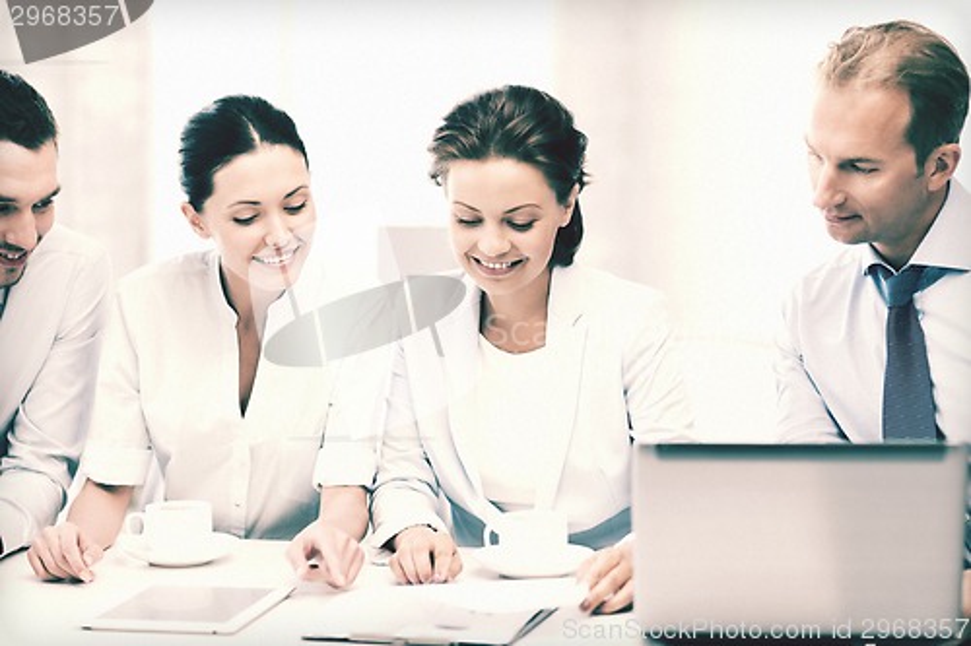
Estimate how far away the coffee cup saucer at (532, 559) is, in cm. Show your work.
Endpoints: (472, 556), (591, 554)
True size ≈ 16.1 cm
Size in the image = √((591 − 472)² + (556 − 554)²) = 119 px
Focal length ≈ 2230 px
Depth = focal length × true size / size in the image = 2230 × 16.1 / 119 = 301.7 cm
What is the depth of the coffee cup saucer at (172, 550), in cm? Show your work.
Endpoints: (120, 549), (237, 547)
True size ≈ 16.1 cm
Size in the image = √((237 − 120)² + (549 − 547)²) = 117 px
Depth = focal length × true size / size in the image = 2230 × 16.1 / 117 = 306.9 cm
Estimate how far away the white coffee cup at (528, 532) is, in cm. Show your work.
Endpoints: (490, 530), (567, 529)
True size ≈ 10.4 cm
Size in the image = √((567 − 490)² + (530 − 529)²) = 77 px
Depth = focal length × true size / size in the image = 2230 × 10.4 / 77 = 301.2 cm
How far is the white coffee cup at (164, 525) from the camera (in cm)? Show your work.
Endpoints: (126, 528), (212, 520)
True size ≈ 11.8 cm
Size in the image = √((212 − 126)² + (528 − 520)²) = 86 px
Depth = focal length × true size / size in the image = 2230 × 11.8 / 86 = 306.0 cm
